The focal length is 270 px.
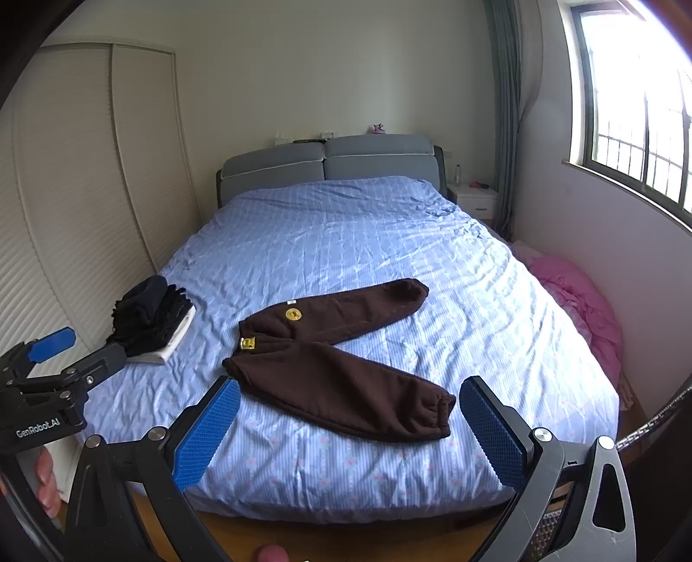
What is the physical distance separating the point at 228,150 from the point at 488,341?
8.325 ft

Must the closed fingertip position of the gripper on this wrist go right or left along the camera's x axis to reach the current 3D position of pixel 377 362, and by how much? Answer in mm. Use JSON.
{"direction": "right", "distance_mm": 65}

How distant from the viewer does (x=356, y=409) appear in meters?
0.513

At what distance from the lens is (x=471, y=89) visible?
1.686 m

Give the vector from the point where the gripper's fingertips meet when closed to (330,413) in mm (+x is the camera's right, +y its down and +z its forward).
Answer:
(-42, 202, 382)

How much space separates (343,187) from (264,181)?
2.269ft

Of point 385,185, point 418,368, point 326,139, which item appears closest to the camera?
point 418,368

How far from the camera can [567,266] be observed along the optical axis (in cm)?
131.7

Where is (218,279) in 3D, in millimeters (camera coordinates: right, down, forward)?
(-532, -73, 981)

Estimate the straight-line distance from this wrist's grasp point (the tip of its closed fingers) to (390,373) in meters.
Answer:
0.478

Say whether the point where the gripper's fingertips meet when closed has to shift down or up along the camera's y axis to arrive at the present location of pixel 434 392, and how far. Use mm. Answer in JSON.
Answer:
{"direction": "down", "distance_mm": 157}

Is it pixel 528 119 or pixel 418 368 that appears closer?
pixel 418 368

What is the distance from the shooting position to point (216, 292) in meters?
0.904

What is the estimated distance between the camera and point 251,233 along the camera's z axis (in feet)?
4.438

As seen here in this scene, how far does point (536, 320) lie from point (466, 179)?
206.2 cm

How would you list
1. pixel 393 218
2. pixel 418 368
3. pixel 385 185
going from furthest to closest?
pixel 385 185 > pixel 393 218 > pixel 418 368

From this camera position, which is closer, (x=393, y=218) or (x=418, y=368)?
(x=418, y=368)

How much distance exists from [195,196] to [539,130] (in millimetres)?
3162

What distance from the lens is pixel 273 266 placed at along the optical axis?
3.311ft

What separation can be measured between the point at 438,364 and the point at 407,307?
195 mm

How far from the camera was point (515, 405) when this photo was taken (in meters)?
0.478

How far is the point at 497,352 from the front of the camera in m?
0.597

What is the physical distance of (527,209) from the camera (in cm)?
175.5

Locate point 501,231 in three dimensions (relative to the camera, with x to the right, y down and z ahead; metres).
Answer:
(1.372, -0.598, 2.084)

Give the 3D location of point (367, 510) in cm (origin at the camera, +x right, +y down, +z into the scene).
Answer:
(3.5, 44.1, 42.0)

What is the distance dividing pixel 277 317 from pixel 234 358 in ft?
0.567
